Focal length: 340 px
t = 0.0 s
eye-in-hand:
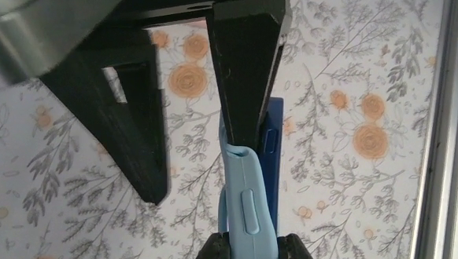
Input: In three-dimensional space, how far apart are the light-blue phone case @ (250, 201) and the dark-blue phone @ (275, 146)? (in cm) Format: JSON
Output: {"estimate_cm": 3.5}
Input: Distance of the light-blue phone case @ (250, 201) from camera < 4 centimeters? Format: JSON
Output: {"estimate": false}
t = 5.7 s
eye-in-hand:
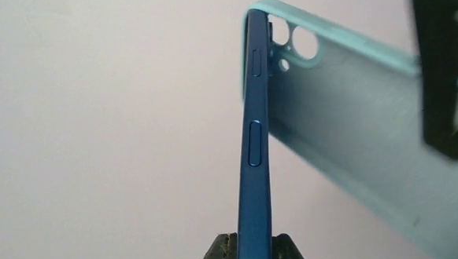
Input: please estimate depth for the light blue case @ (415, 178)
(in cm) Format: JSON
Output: {"estimate_cm": 14.9}
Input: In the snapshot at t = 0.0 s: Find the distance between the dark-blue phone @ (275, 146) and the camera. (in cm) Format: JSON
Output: {"estimate_cm": 12.4}
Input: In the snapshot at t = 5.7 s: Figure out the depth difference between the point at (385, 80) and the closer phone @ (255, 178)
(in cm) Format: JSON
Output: {"estimate_cm": 5.1}
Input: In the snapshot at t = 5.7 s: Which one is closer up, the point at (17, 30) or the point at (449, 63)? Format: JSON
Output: {"estimate": "point at (449, 63)"}
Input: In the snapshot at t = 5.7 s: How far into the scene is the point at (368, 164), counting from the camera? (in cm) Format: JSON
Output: {"estimate_cm": 16.2}
